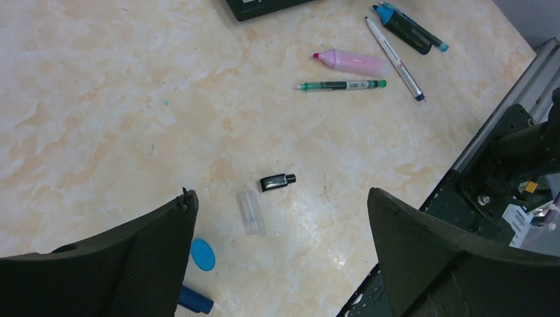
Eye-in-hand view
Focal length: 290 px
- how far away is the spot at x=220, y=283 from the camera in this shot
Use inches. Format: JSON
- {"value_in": 9.6}
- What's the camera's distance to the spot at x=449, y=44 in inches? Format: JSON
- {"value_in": 16.7}
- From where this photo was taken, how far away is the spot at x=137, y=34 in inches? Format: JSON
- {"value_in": 10.9}
